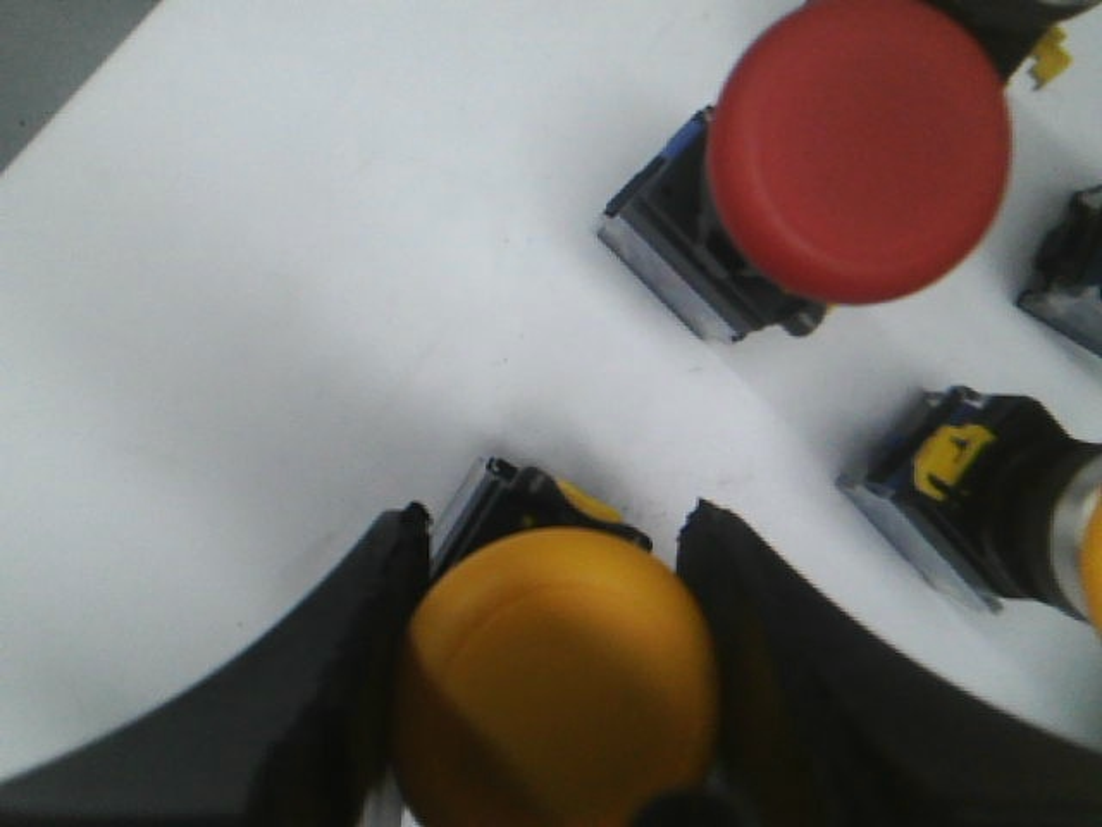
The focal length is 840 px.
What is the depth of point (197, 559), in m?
0.168
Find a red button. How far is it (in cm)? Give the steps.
Location: (858, 138)
Edges: (708, 151), (1009, 151)
Size in the image = 1009 − 708 = 301 px
Physical size ≈ 3.8 cm
Depth = focal length × physical size ÷ size in the image = 840 × 3.8 ÷ 301 = 10.6 cm
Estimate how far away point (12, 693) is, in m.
0.164
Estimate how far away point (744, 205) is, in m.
0.104
